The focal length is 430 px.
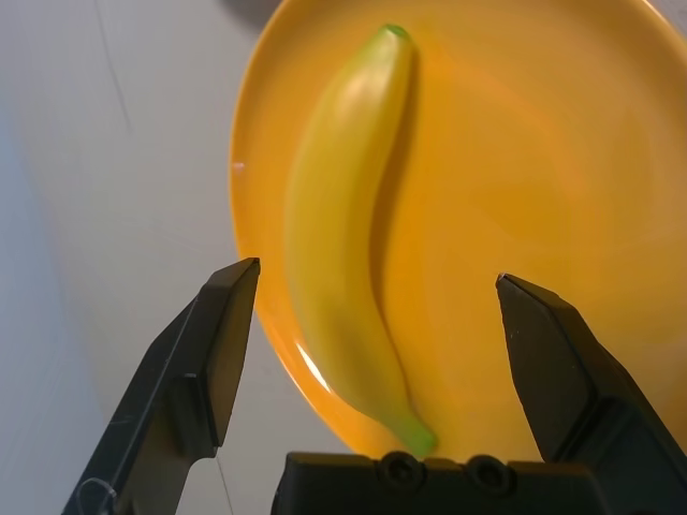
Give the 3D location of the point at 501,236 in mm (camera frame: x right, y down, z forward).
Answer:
(52, -8, 139)

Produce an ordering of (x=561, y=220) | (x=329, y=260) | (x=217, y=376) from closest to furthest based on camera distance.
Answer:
(x=217, y=376) → (x=561, y=220) → (x=329, y=260)

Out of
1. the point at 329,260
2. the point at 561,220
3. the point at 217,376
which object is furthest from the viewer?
the point at 329,260

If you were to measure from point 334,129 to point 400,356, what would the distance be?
97mm

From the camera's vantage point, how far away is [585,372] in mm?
82

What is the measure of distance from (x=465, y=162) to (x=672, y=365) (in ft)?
0.268

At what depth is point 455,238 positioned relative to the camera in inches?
5.96

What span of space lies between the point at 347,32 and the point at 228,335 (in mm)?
120

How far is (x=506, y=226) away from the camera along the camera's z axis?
137 millimetres

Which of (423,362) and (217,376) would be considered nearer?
(217,376)

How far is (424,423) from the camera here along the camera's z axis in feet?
0.598

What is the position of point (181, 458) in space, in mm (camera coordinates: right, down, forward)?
(-32, 39, 83)

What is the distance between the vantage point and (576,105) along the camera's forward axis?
4.48 inches

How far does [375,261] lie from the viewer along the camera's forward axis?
0.176 metres

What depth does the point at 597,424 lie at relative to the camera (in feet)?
0.265

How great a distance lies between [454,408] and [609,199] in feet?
0.320

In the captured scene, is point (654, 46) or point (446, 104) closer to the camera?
point (654, 46)

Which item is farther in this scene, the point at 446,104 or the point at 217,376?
the point at 446,104

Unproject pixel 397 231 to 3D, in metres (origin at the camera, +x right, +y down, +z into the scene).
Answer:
(0.021, -0.011, 0.167)

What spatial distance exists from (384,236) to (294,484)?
122 millimetres

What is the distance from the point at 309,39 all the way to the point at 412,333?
0.406 ft

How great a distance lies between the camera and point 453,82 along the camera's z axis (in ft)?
0.449

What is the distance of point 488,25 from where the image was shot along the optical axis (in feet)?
0.407
